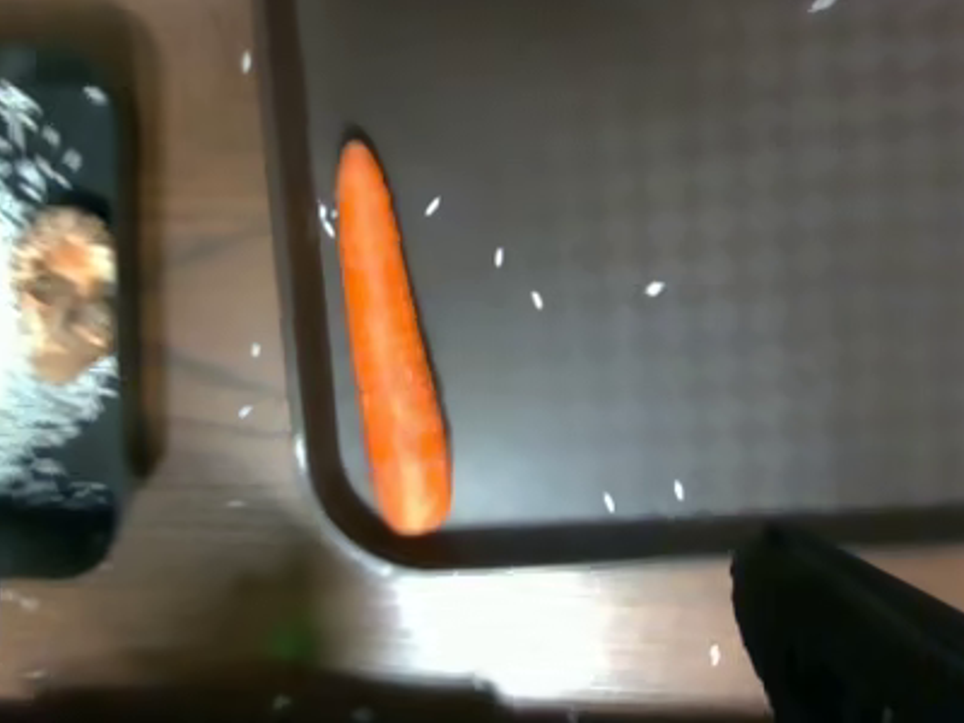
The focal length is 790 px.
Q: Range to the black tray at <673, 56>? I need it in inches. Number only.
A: 10.8
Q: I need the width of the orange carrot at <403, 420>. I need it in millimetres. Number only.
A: 24
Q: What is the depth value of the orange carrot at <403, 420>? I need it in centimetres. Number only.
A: 28.9
